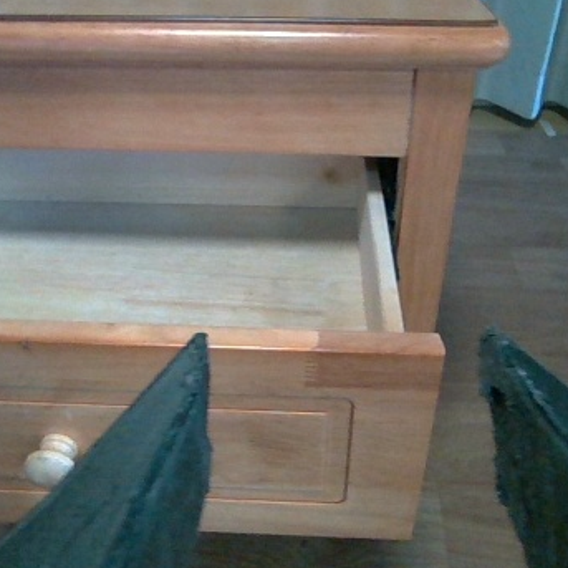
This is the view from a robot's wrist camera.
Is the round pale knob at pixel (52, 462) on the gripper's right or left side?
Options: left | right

left

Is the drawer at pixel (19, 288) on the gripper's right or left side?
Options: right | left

left

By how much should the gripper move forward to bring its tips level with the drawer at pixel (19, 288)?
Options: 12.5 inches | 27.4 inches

12.5 inches

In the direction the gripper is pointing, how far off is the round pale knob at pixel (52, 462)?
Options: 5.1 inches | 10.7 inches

5.1 inches

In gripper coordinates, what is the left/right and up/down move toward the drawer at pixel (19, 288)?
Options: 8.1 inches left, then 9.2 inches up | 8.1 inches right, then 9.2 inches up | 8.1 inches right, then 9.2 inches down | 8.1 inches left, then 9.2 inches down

8.1 inches left, then 9.2 inches down

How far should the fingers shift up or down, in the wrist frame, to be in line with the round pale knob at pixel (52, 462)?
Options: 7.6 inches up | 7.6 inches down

7.6 inches down

